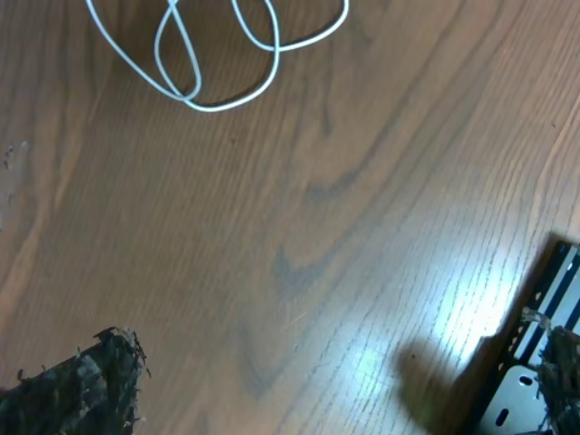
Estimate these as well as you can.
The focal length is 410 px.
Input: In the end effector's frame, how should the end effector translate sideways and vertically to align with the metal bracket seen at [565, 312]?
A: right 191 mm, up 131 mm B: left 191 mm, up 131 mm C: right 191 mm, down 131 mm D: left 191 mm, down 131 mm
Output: C
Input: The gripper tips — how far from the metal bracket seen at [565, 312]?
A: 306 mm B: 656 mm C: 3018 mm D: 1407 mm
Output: A
